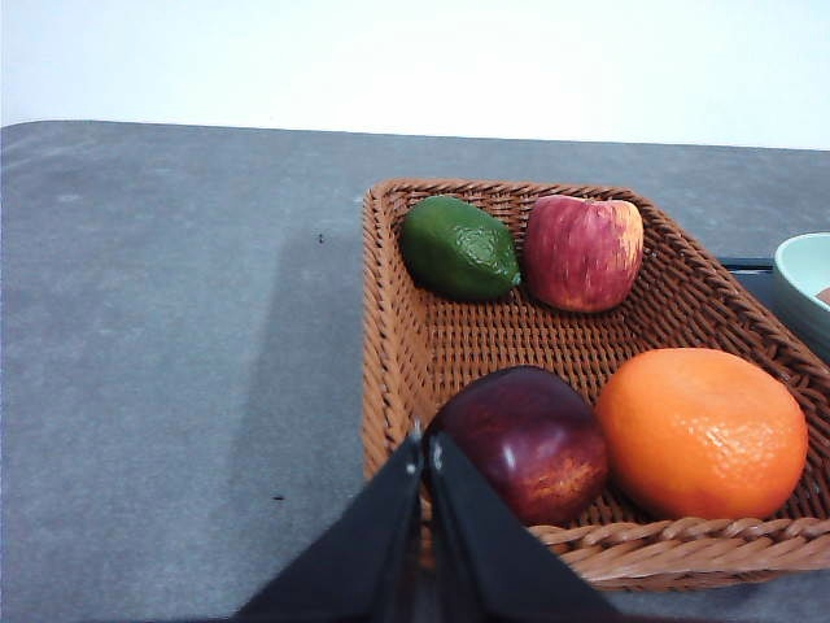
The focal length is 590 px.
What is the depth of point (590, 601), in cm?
7.1
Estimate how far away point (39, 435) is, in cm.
27.5
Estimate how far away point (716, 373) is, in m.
0.231
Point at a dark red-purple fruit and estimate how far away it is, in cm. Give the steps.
Location: (525, 443)
Edge pixels: (474, 380), (592, 500)
Span in the image = √((592 − 474)² + (500 − 380)²) = 168 px
True span ≈ 5.9 cm
Distance = focal length × true span ÷ span in the image = 590 × 5.9 ÷ 168 = 20.7 cm
